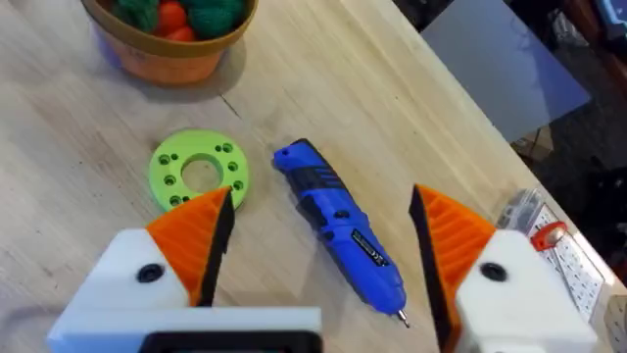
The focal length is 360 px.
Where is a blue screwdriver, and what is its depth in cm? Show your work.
Position in the image: (338, 230)
Opposite edges: (286, 146), (401, 311)
Apparent span = √((401 - 286)² + (311 - 146)²) = 201 px
Physical span ≈ 20.3 cm
Distance from the camera = focal length · physical span / apparent span = 360 · 20.3 / 201 = 36.4 cm
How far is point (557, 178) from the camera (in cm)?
202.0
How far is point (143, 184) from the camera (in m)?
0.324
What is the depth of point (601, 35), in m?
1.048
